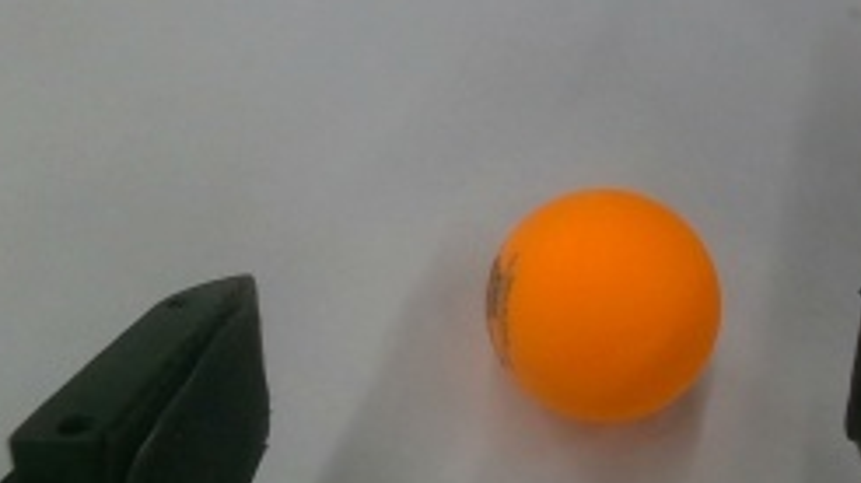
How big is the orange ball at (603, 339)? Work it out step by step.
Physical size: about 3.8 cm
Endpoints: (603, 190), (603, 421)
Size in pixels = 421 - 190 = 231 px
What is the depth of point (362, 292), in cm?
15.1
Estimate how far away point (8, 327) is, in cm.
13.7
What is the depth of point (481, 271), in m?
0.158
